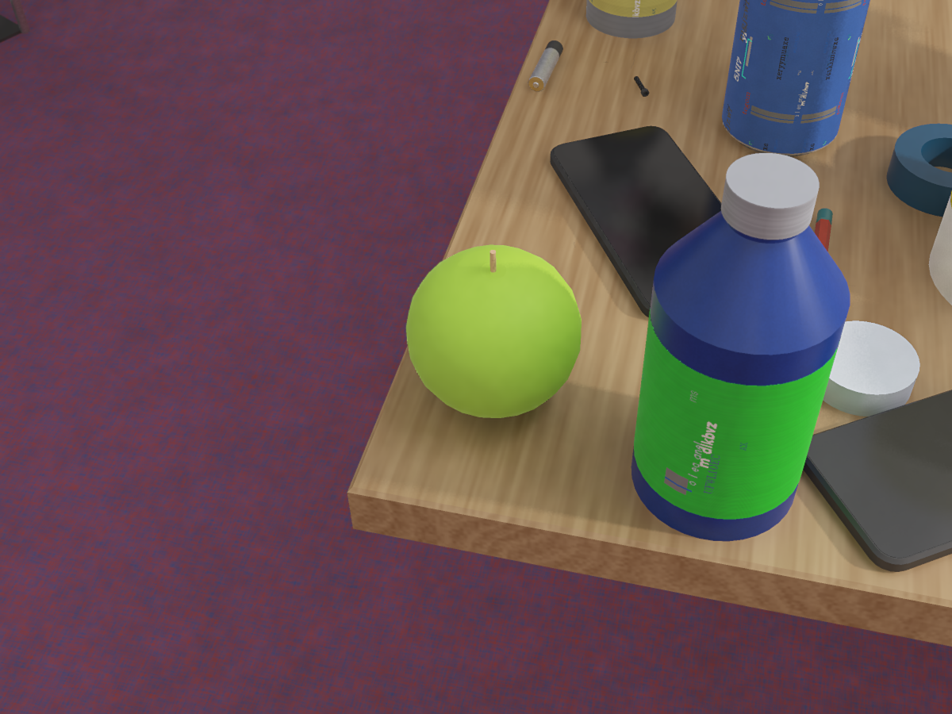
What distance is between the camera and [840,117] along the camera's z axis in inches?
25.19

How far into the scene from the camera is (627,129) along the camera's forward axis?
0.665 m

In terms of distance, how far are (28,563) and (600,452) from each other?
38.33 inches

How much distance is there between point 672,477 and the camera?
0.447 meters

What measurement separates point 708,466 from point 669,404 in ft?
0.096

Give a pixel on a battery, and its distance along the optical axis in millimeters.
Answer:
(545, 66), 696 millimeters

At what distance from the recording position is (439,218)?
5.540ft

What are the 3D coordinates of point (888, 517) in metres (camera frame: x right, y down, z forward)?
(0.165, 0.064, 0.459)

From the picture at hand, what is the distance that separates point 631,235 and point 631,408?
112 mm

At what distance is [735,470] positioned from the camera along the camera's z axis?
430mm

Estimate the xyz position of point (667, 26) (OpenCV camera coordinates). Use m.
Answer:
(0.124, -0.214, 0.741)

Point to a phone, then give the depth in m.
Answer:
(635, 198), 0.607 m

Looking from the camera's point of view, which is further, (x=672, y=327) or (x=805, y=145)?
(x=805, y=145)

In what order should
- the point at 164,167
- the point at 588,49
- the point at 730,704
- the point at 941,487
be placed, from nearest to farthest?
the point at 941,487 < the point at 588,49 < the point at 730,704 < the point at 164,167

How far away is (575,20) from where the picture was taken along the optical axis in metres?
0.754

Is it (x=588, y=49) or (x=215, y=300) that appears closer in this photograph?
(x=588, y=49)

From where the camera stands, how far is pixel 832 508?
47.0 cm

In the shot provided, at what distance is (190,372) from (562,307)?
1.081 meters

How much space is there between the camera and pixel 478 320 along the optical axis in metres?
0.463
